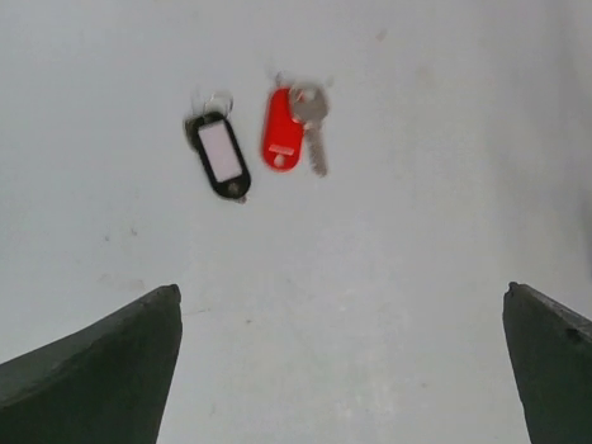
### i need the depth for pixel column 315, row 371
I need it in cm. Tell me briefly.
Relative to the camera, pixel column 315, row 371 sits at a depth of 31.2 centimeters.

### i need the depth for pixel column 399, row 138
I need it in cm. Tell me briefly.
Relative to the camera, pixel column 399, row 138 sits at a depth of 33.3 centimeters.

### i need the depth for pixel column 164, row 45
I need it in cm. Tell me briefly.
Relative to the camera, pixel column 164, row 45 sits at a depth of 29.9 centimeters.

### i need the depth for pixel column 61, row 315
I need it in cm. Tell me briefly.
Relative to the camera, pixel column 61, row 315 sits at a depth of 28.0 centimeters.

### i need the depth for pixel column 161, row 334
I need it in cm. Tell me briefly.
Relative to the camera, pixel column 161, row 334 sits at a depth of 13.5 centimeters.

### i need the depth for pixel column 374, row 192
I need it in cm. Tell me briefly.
Relative to the camera, pixel column 374, row 192 sits at a depth of 32.7 centimeters.

